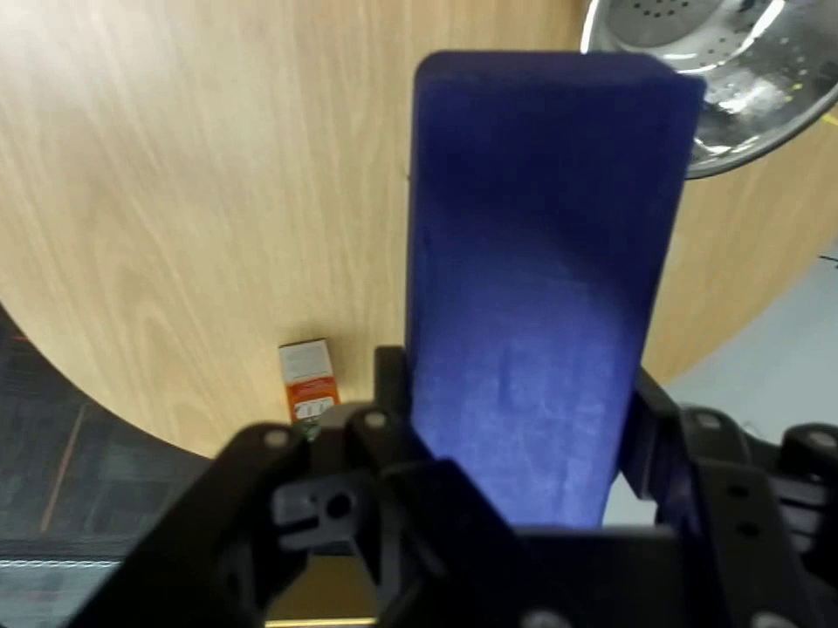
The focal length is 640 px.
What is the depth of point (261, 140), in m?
0.516
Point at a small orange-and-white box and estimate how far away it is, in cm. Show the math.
Position in the image: (311, 387)
Edge pixels: (285, 386), (333, 375)
Apparent span = sqrt((333 - 285)**2 + (386 - 375)**2) = 49 px
Actual span ~ 4.8 cm
Distance = focal length * actual span / apparent span = 640 * 4.8 / 49 = 62.7 cm
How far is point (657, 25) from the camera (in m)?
0.496
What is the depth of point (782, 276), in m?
0.841
